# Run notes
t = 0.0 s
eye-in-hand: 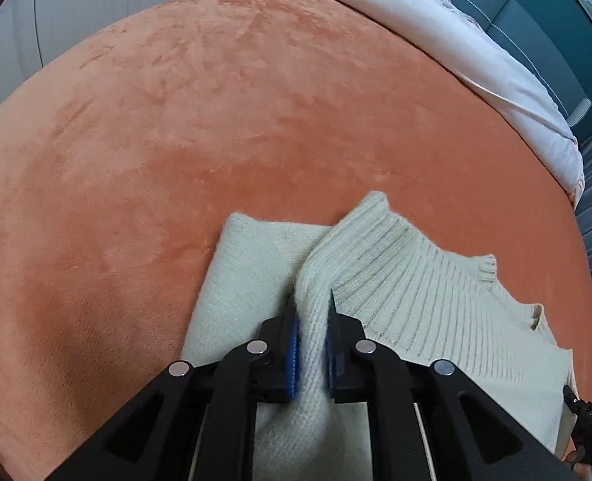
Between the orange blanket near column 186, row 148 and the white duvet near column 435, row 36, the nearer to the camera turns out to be the orange blanket.
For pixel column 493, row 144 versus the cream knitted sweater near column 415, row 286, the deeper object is pixel column 493, row 144.
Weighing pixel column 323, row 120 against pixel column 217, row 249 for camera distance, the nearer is pixel column 217, row 249.
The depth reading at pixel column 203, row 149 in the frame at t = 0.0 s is 144 mm.
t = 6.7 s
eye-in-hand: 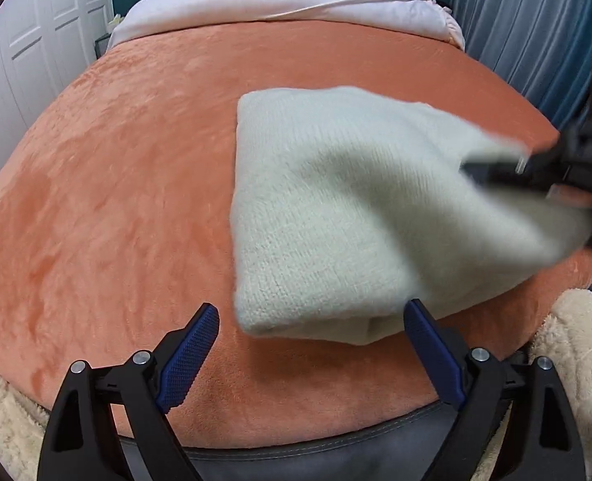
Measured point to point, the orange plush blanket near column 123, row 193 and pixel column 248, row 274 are 172 mm apart.
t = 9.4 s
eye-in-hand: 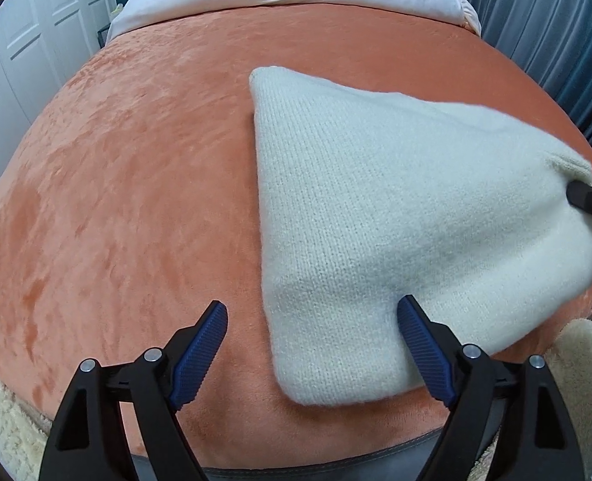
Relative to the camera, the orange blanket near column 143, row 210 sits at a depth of 189 mm.
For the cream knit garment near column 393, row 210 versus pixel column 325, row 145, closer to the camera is the cream knit garment near column 393, row 210.
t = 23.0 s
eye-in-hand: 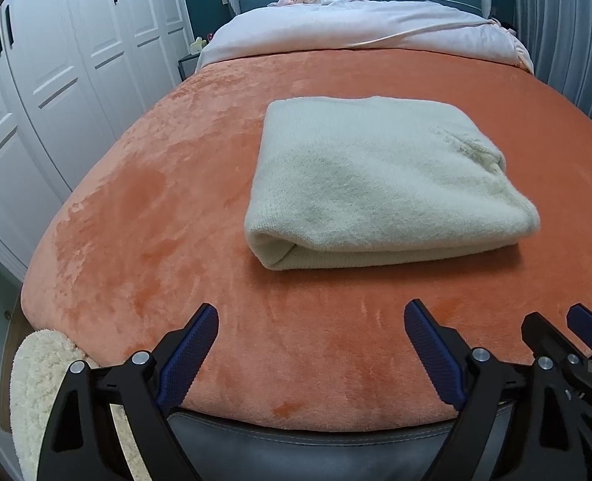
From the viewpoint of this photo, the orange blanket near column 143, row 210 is 272 mm away.
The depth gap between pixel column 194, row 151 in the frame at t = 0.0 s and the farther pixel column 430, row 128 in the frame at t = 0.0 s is 126 mm.
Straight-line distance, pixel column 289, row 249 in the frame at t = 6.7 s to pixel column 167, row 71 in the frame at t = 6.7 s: 466 mm.
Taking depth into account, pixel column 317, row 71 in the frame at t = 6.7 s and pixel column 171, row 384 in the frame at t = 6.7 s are 450 mm apart.
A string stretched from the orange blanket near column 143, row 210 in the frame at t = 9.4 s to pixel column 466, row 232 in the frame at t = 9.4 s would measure 234 mm.
